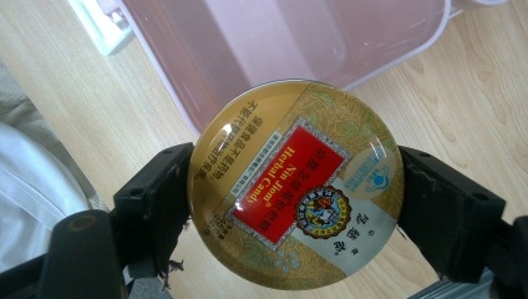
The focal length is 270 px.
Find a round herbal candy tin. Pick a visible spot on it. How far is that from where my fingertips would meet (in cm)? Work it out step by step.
Where the fingertips would meet: at (284, 165), depth ~ 11.2 cm
Round herbal candy tin: at (295, 188), depth ~ 8.1 cm
Ahead = object depth - fingertip depth = 8.1 - 11.2 = -3.1 cm
Right of the fingertips ~ 0.1 cm
Down from the fingertips ~ 0.5 cm
Distance = sqrt(ahead**2 + right**2 + down**2) = sqrt((-3.1)**2 + 0.1**2 + 0.5**2) = 3.1 cm
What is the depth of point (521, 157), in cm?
30.1
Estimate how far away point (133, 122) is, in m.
0.27
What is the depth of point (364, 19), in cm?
22.3
